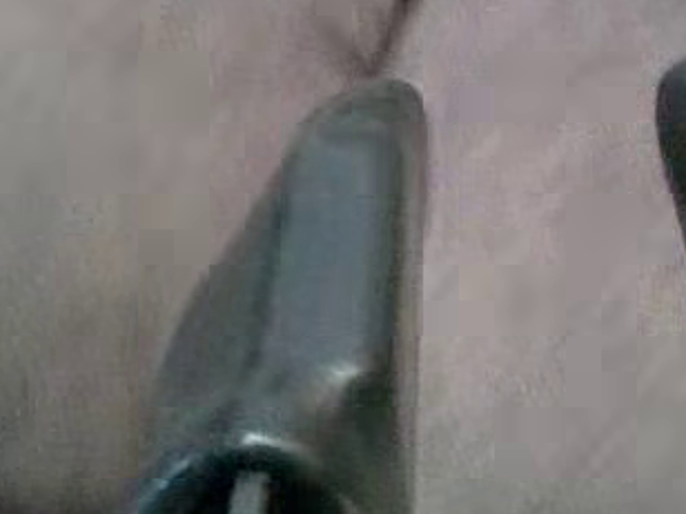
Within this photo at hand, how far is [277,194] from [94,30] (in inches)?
5.64

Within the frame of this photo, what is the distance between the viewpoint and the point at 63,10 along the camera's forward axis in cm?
19.5

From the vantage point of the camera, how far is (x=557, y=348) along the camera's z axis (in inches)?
8.77

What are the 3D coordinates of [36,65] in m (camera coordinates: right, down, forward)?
(-0.063, -0.040, 0.187)

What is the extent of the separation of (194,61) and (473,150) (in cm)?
8.9

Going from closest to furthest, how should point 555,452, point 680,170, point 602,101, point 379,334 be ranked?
point 379,334, point 680,170, point 555,452, point 602,101

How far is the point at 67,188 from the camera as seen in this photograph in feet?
0.601

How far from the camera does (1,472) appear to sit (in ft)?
0.615

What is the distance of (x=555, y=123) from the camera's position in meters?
0.257

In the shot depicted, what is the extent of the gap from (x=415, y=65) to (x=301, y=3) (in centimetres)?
5.8

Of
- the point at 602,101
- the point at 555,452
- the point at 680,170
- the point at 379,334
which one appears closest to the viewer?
the point at 379,334

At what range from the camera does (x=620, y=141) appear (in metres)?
0.247

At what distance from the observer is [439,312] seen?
0.235m

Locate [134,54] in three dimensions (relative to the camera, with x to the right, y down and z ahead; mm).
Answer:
(-46, -46, 201)

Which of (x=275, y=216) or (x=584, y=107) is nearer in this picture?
(x=275, y=216)

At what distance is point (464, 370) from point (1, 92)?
0.408 ft

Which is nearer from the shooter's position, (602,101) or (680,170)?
(680,170)

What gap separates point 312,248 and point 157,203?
0.445ft

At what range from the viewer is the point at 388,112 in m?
0.084

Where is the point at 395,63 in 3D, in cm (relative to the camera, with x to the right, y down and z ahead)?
(1.8, -6.6, 29.5)

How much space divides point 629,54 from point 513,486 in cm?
13.5

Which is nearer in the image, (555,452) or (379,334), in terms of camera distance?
(379,334)

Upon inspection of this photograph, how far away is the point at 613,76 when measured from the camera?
26.2cm
